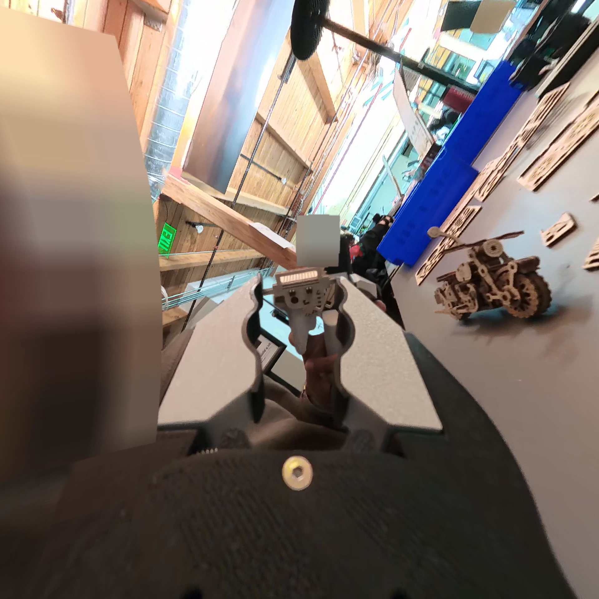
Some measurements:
**Compute the depth of the spot at pixel (x=45, y=518) in camera coordinates. Tell me briefly.**
181 millimeters or so.

**The spot at pixel (x=365, y=428): less than 51 millimeters from camera? Write 1 for yes and 0 for no.**
0

**Where along the depth axis is the spot at pixel (x=494, y=272), counting from the camera? Tell me briefly.**
Somewhere near 189 millimeters.

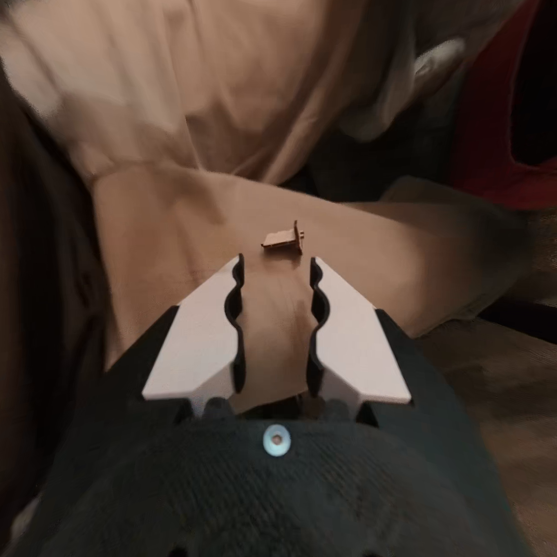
**Compute the depth of the spot at pixel (x=377, y=1) in camera coordinates. Tell me briefly.**
239 millimeters or so.

**The spot at pixel (x=166, y=37): less than 400 millimeters from camera? Write 1 for yes and 0 for no.**
1

**Where along the depth axis is the spot at pixel (x=395, y=61), counting from the camera? Tell me briefly.**
Somewhere near 309 millimeters.

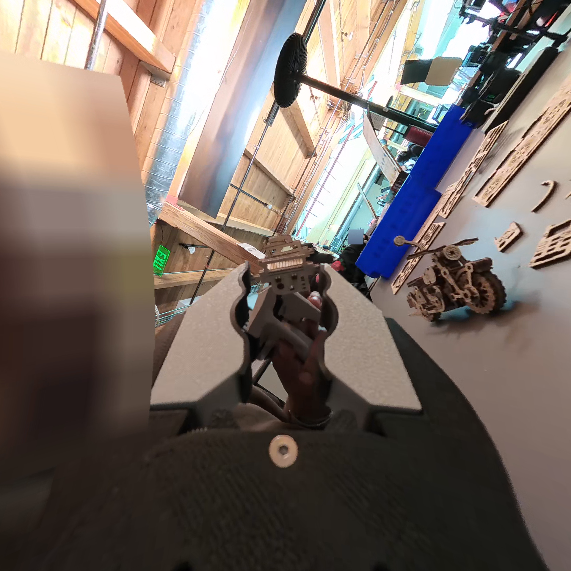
**Compute the depth of the spot at pixel (x=451, y=359) in camera coordinates. Tell me briefly.**
200 millimeters or so.

**The spot at pixel (x=440, y=73): less than 1000 millimeters from camera? Write 1 for yes and 0 for no.**
0

**Where along the depth axis is the spot at pixel (x=516, y=305), counting from the camera? Tell me briefly.**
Somewhere near 165 millimeters.

